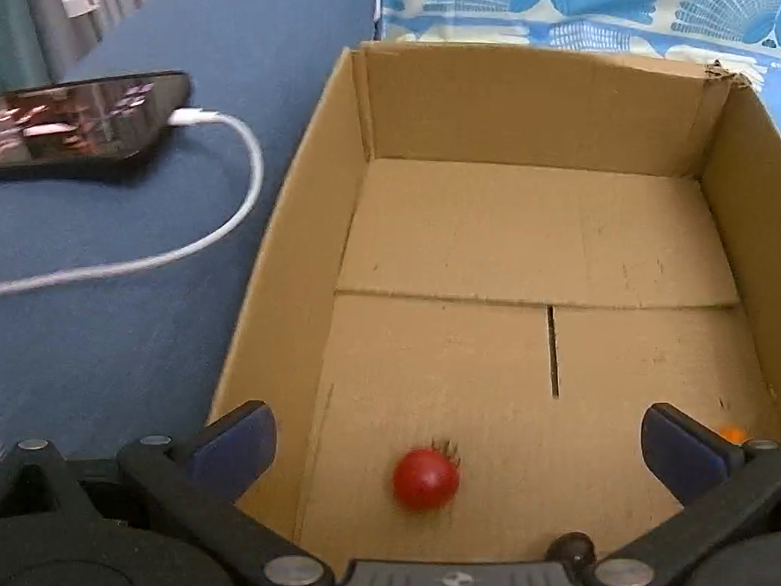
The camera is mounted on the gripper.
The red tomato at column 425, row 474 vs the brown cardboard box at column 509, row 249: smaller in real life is the red tomato.
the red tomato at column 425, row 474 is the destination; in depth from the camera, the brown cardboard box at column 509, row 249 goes closer
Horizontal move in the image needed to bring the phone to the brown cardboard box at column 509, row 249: right.
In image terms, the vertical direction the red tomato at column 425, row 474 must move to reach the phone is up.
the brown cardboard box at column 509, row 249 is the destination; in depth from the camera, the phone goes farther
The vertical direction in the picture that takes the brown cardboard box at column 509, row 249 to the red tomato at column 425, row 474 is down.
